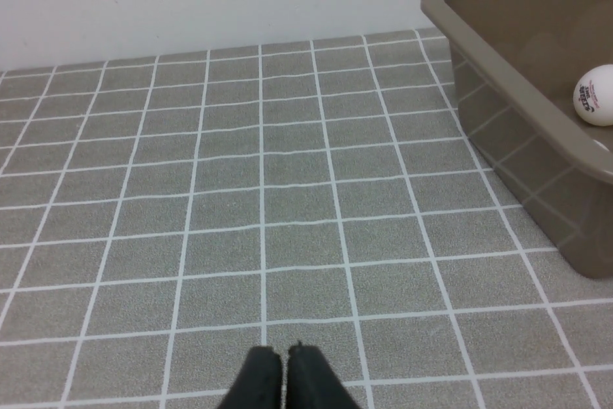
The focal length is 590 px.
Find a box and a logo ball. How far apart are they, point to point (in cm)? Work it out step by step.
Box: at (510, 92), depth ≈ 27.9 cm
Logo ball: at (606, 94), depth ≈ 37.8 cm
Offset across the image ≈ 10.4 cm
Depth offset = 37.8 − 27.9 = 9.9 cm
Straight-line distance = √(offset across the image² + depth offset²) = √(10.4² + 9.9²) = 14.4 cm
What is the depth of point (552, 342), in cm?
27.8
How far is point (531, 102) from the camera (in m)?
0.27
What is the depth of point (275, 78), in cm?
49.9
